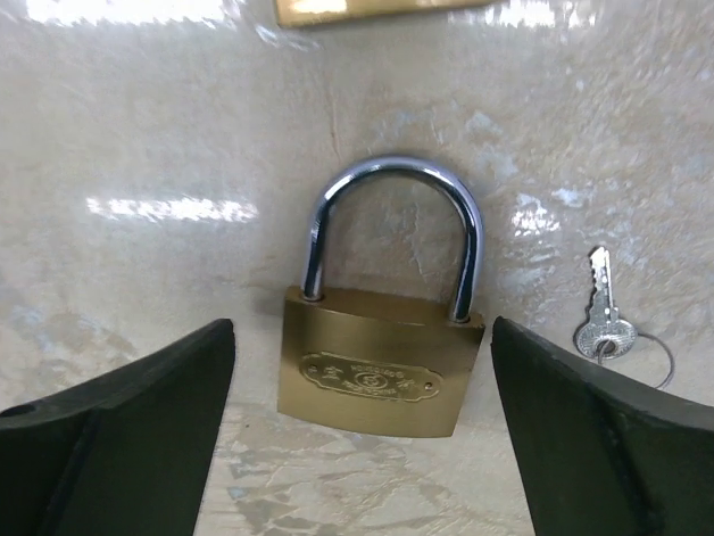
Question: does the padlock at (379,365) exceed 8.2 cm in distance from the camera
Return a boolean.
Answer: True

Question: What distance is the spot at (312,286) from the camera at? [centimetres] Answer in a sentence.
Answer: Its depth is about 14.8 cm.

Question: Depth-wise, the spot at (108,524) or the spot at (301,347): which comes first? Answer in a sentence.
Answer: The spot at (108,524) is the nearer one.

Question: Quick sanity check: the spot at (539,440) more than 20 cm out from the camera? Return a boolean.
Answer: False

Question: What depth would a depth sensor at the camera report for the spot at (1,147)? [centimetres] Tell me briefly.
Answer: Around 14.3 cm.

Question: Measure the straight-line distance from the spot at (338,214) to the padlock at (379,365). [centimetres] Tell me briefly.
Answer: approx 5.2 cm

